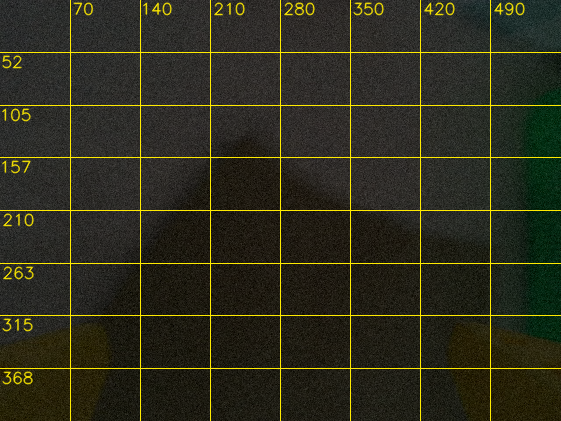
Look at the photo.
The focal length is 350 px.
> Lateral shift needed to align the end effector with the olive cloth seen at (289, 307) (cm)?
0.9 cm to the right
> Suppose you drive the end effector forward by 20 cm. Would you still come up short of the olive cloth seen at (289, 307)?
no
